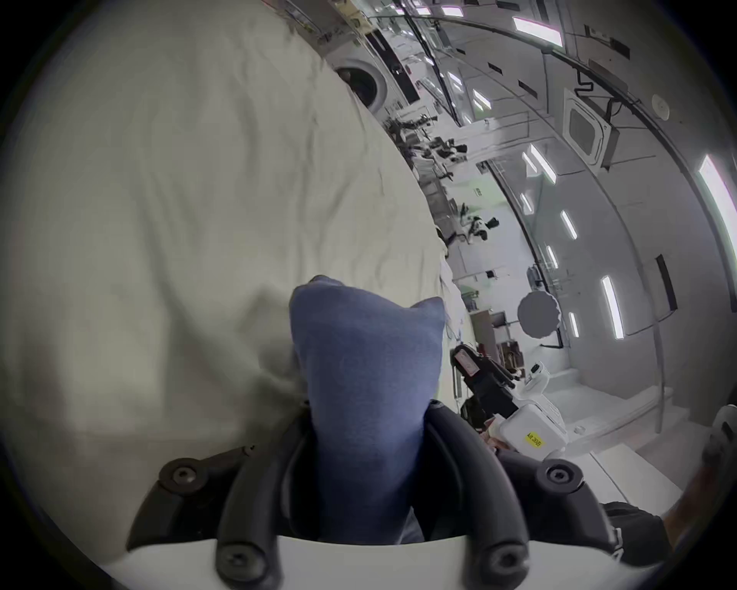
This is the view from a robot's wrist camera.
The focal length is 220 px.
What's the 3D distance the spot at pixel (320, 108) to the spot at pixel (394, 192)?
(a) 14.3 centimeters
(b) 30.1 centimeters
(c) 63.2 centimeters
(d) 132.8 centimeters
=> (b) 30.1 centimeters
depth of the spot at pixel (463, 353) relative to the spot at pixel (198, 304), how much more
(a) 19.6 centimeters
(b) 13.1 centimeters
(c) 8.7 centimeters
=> (a) 19.6 centimeters
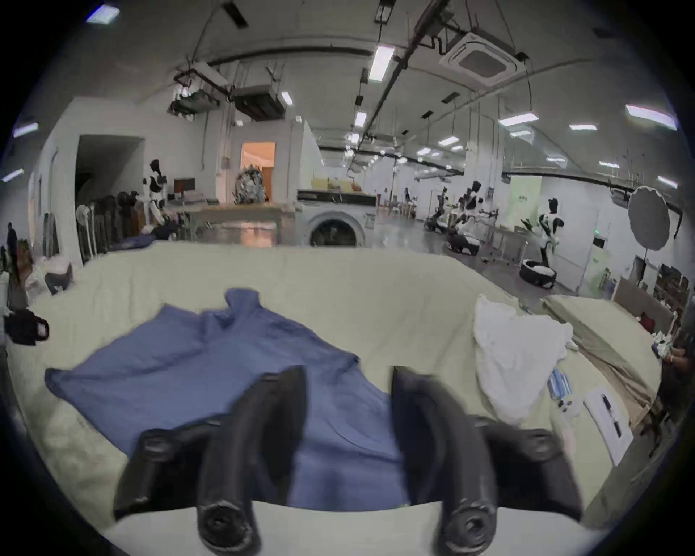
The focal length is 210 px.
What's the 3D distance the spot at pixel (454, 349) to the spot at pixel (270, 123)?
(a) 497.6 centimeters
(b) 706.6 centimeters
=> (b) 706.6 centimeters
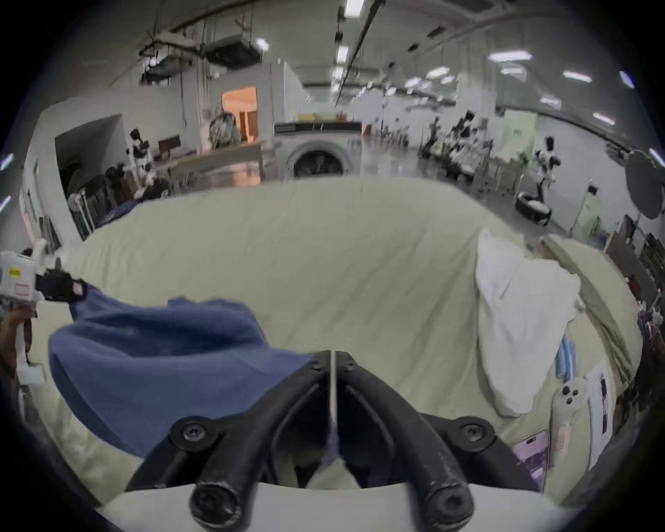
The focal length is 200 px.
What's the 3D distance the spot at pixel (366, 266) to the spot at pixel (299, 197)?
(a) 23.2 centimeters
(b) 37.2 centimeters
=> (b) 37.2 centimeters
